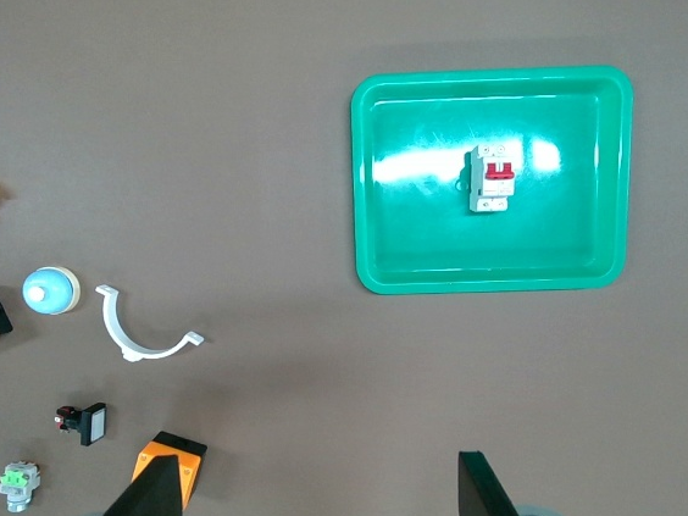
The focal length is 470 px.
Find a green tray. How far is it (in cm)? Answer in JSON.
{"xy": [562, 120], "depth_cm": 58.4}
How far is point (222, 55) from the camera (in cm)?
58.6
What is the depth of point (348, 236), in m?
0.615
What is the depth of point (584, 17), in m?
0.566
